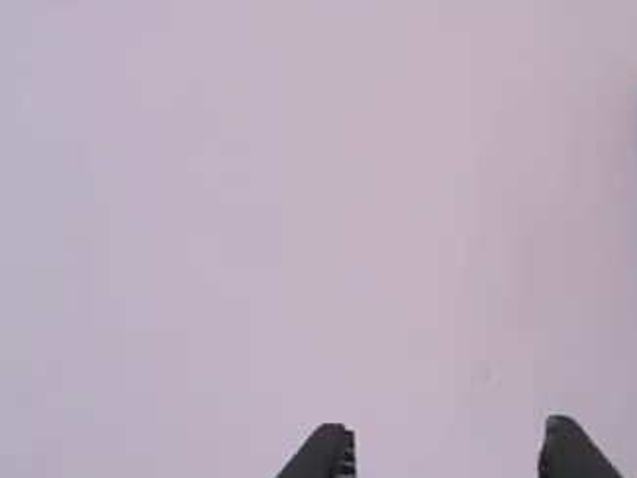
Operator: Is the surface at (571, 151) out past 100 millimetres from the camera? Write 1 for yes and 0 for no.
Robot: 1
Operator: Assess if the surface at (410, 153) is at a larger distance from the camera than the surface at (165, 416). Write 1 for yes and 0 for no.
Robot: 1
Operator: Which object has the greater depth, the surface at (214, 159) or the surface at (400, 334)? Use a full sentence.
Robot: Given the surface at (214, 159) and the surface at (400, 334), the farther one from the lens is the surface at (214, 159).
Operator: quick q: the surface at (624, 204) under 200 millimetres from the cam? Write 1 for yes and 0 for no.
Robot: 0
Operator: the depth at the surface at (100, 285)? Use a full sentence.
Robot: Relative to the camera, the surface at (100, 285) sits at a depth of 331 millimetres.
